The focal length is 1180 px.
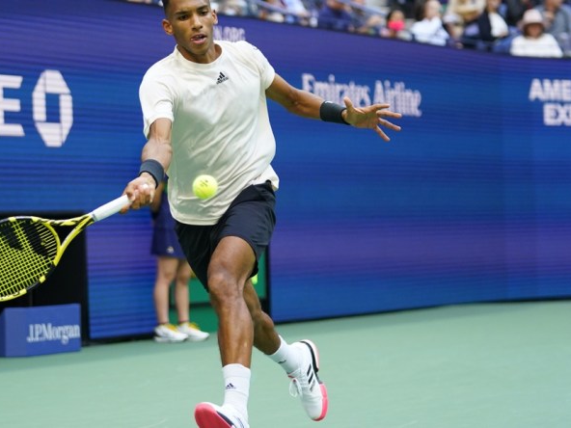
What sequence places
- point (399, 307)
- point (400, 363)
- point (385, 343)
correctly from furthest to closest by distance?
point (399, 307), point (385, 343), point (400, 363)

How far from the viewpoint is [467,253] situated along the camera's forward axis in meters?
14.8

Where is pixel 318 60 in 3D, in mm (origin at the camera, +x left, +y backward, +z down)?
(-372, -13211, -1719)

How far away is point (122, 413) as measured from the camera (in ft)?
22.0

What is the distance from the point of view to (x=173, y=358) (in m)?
9.75

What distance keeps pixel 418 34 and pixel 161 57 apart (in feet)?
12.7

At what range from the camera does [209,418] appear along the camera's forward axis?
4.65 metres

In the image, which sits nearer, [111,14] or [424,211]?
[111,14]

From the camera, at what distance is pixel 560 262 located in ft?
51.0

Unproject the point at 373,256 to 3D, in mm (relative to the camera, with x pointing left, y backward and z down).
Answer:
(-1029, -13809, 501)

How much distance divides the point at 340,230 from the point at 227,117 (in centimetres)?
797

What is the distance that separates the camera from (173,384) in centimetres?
804

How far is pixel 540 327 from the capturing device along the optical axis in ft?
38.5

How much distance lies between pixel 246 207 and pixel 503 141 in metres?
10.2

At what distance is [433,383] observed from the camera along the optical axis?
301 inches

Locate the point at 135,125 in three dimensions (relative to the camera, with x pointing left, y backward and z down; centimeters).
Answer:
(145, -1139, -85)

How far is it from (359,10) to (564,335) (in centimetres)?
588

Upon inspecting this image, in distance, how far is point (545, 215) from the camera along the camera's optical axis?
15.4m

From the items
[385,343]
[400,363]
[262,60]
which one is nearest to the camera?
[262,60]

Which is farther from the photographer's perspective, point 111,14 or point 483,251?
point 483,251

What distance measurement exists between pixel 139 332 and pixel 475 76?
19.4 ft

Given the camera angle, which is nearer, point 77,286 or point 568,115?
point 77,286

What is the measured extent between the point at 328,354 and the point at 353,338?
4.36 ft
